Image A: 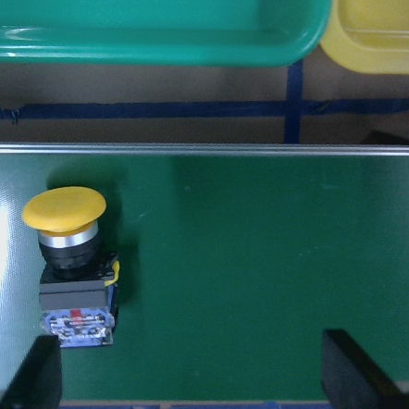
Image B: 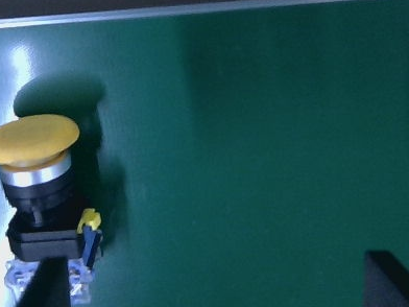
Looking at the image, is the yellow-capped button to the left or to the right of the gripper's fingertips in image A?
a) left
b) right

a

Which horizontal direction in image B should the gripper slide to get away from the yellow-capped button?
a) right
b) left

a

